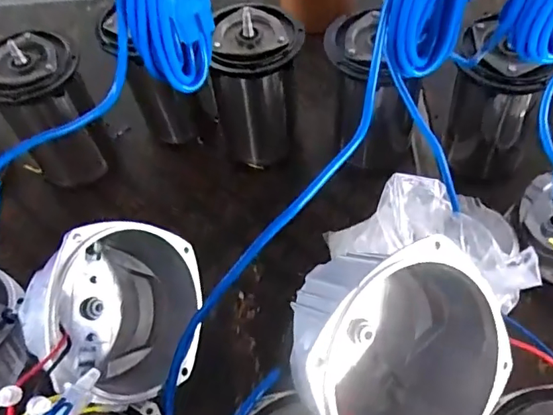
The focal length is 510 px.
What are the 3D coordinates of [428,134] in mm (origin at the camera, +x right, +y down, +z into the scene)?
(158, -76, 521)

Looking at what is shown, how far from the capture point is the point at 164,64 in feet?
1.494

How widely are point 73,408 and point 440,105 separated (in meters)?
0.715

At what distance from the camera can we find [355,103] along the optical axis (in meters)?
0.760

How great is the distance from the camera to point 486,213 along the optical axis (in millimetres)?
647

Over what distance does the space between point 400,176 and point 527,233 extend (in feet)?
0.746

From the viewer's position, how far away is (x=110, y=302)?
44.5 cm

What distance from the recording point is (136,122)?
0.907 m

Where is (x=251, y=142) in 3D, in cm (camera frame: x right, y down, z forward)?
(-3.9, -10.2, 79.3)

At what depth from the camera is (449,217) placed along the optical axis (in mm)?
567

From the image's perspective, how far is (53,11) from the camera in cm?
111.1

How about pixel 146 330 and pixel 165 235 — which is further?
pixel 146 330

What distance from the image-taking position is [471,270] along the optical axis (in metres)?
0.316

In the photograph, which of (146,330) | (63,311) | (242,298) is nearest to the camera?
(63,311)

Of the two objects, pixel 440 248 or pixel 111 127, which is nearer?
pixel 440 248

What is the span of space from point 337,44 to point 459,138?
240mm

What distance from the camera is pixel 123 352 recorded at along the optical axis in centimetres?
45.1

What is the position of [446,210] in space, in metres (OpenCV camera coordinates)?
(0.192, 0.003, 0.567)

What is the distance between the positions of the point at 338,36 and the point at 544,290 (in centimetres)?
42.7

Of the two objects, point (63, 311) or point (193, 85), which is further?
point (193, 85)

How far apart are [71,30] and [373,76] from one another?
932 millimetres

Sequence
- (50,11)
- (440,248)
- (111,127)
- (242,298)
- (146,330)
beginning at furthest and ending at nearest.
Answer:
(50,11)
(111,127)
(242,298)
(146,330)
(440,248)

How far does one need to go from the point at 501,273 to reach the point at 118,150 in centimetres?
65.4
